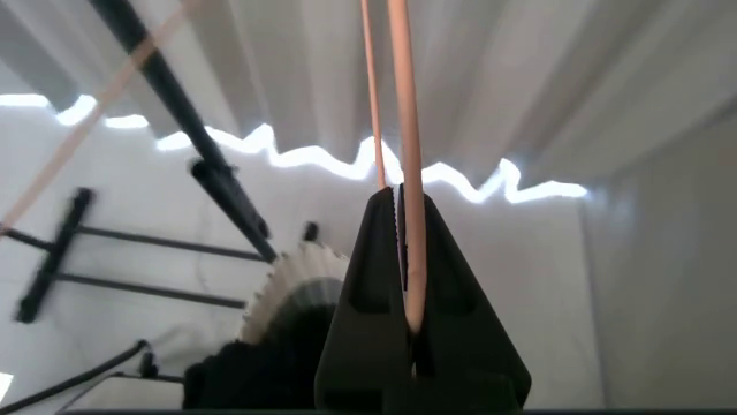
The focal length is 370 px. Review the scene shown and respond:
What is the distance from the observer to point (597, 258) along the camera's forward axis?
1117 millimetres

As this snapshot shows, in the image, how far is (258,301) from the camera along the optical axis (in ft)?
2.113

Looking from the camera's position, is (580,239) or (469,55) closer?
(469,55)

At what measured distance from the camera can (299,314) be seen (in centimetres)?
84.1

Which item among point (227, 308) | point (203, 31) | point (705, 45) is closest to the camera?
point (705, 45)

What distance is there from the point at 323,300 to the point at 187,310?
1.423ft

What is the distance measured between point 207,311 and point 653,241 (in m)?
1.208

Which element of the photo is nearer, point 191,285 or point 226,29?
point 226,29

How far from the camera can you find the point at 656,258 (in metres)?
0.924

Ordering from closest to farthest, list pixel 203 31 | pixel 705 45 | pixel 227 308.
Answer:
1. pixel 705 45
2. pixel 203 31
3. pixel 227 308

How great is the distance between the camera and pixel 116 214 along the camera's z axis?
44.69 inches

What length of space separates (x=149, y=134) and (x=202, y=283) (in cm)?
54.6

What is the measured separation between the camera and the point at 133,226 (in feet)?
3.687

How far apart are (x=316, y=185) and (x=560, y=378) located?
905 mm

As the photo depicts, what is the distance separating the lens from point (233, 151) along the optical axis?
1.226 meters

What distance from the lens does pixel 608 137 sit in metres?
0.929

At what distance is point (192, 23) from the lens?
2.726ft

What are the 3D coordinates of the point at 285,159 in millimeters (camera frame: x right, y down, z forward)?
(-266, -151, 1215)

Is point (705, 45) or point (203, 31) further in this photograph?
point (203, 31)

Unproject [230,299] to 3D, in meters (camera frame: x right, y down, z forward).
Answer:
(-0.389, 0.267, 1.063)

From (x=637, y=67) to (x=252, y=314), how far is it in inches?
34.10

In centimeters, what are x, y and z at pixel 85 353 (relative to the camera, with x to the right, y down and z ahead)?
(-76.3, 40.0, 99.1)

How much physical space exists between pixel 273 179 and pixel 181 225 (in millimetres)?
312
